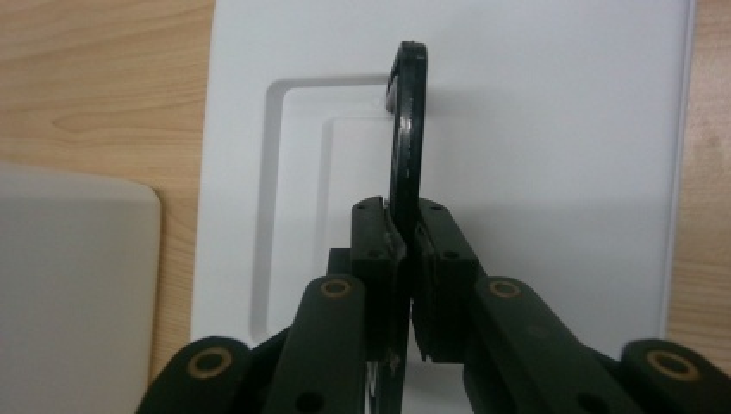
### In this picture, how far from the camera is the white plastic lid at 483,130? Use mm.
It's 134 millimeters away.

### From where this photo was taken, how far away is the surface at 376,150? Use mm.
I'd estimate 139 millimeters.

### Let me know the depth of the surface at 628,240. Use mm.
It's about 124 millimeters away.

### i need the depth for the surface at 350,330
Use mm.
62 millimeters from the camera.

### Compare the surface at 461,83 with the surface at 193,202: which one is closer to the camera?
The closer one is the surface at 461,83.

